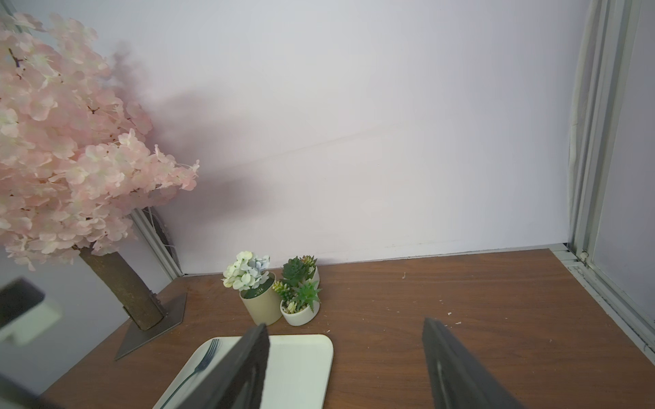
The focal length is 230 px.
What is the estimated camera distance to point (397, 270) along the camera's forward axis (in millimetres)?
536

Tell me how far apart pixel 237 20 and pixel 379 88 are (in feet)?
1.027

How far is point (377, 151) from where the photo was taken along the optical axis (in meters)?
0.501

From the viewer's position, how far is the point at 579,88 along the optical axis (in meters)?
0.382

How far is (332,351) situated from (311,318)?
91 millimetres

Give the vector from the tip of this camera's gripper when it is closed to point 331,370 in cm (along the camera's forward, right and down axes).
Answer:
(28.0, -1.2, 20.2)

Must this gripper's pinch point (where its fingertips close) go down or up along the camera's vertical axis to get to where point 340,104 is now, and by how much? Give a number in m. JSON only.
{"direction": "up", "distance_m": 0.249}

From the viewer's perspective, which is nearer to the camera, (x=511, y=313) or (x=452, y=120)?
(x=511, y=313)

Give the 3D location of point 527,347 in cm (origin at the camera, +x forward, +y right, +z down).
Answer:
(32.5, 26.7, 18.8)

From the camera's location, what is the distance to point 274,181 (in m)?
0.592

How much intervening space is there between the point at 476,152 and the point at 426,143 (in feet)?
0.317

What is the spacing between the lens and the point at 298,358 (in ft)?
1.350

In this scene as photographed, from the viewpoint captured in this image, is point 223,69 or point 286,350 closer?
point 286,350

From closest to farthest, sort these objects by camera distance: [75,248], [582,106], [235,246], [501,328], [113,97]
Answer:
1. [501,328]
2. [582,106]
3. [75,248]
4. [113,97]
5. [235,246]

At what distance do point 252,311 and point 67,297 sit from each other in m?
0.563

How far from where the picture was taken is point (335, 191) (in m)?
0.564

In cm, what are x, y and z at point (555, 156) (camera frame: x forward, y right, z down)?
(43.1, 40.7, -8.7)

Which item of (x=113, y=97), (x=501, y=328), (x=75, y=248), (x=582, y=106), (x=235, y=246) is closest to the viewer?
(x=501, y=328)

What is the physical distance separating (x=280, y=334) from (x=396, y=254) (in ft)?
1.050

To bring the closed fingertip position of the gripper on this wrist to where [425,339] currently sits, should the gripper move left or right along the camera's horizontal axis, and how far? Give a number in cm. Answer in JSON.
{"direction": "right", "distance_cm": 3.2}

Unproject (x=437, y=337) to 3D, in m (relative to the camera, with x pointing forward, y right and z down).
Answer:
(0.077, 0.033, 0.041)

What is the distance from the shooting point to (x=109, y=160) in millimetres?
376

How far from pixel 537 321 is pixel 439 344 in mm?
408

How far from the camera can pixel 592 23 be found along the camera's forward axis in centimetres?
34.7

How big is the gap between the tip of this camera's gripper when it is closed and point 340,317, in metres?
0.403

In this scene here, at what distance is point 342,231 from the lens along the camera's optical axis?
602 mm

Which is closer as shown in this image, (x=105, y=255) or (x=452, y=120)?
(x=452, y=120)
